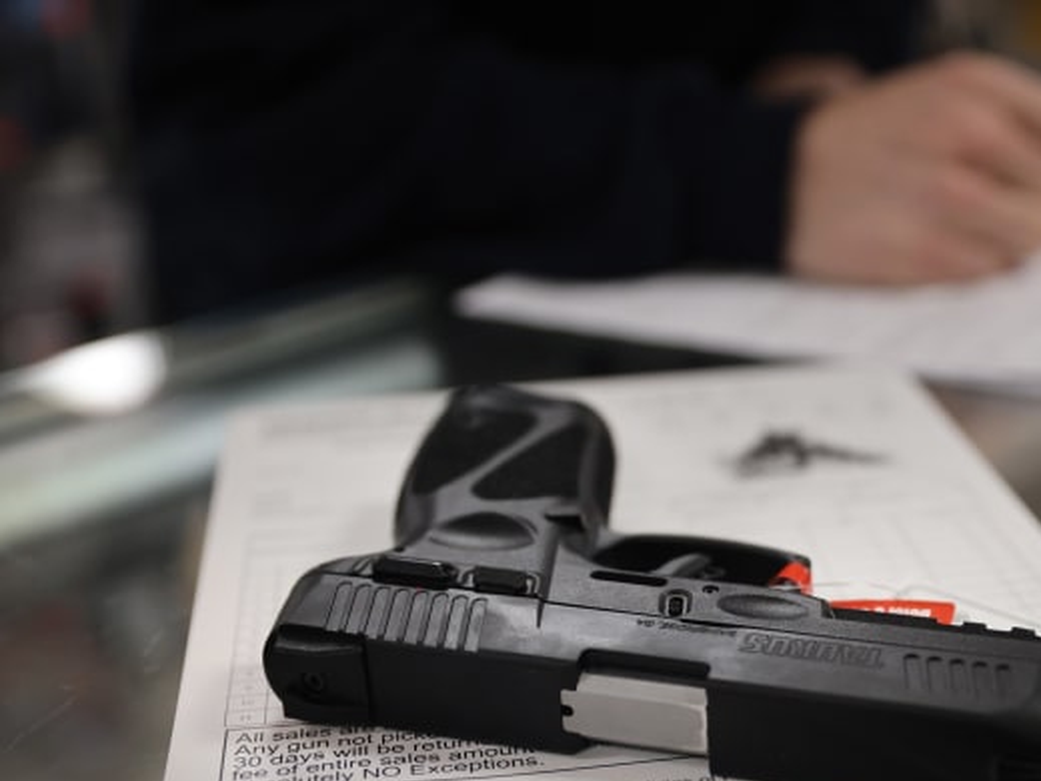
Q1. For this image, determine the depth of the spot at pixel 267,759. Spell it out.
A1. forty-seven centimetres

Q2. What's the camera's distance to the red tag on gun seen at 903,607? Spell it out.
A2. fifty-one centimetres

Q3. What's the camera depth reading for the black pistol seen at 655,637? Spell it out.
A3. forty-five centimetres

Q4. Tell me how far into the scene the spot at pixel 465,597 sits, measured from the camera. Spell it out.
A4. forty-six centimetres

